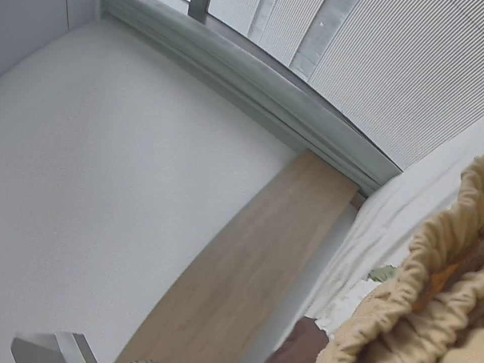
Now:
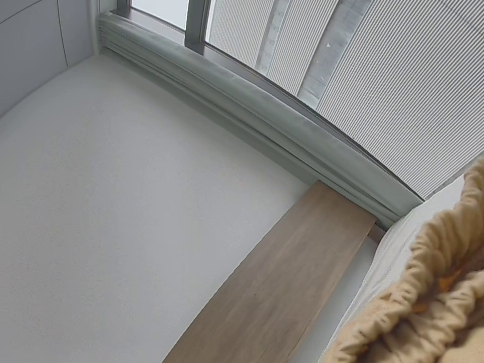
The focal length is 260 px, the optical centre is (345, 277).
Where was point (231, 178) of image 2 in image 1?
[226, 141]
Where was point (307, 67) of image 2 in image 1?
[300, 42]
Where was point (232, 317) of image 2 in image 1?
[223, 265]
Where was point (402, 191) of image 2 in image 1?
[383, 162]
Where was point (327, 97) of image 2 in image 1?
[319, 70]
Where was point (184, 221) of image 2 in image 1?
[180, 178]
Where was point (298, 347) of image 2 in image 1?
[283, 295]
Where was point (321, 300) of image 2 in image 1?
[306, 254]
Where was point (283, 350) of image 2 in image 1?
[270, 297]
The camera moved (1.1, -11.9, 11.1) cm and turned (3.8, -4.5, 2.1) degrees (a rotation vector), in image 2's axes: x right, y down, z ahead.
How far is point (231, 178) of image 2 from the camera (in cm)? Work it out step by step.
Same point in image 1: (226, 141)
Lens distortion: too large to triangulate
Depth by eye ≈ 119.3 cm
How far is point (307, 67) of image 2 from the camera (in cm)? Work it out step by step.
Same point in image 1: (300, 42)
Lens distortion: too large to triangulate
Depth by eye ≈ 100.1 cm
